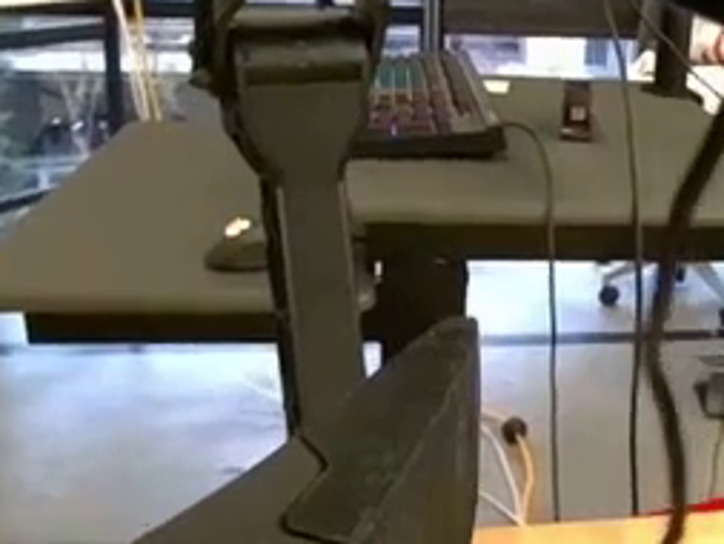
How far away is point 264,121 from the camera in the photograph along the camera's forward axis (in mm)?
463

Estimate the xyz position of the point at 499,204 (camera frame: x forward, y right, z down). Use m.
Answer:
(0.789, 0.120, -0.058)

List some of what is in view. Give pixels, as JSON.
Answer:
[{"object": "cord", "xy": [633, 430]}]

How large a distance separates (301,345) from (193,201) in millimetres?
563

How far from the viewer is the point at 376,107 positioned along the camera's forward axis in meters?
0.991

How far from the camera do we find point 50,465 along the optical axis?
2198mm

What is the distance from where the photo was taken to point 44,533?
1.980 metres

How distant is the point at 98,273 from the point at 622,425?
5.575 ft

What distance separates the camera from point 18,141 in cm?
315.0

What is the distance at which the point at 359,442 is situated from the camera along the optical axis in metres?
0.076

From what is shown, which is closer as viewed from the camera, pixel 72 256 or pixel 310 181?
pixel 310 181

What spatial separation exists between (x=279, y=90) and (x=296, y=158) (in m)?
0.035

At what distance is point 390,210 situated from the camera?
0.786m

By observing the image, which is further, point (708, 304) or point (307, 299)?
point (708, 304)

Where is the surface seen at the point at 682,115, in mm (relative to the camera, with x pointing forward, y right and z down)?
(1081, 394, -191)

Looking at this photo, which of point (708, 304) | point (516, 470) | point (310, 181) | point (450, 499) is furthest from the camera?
point (708, 304)

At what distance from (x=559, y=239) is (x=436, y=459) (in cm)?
71.6

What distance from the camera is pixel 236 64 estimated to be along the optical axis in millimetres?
452
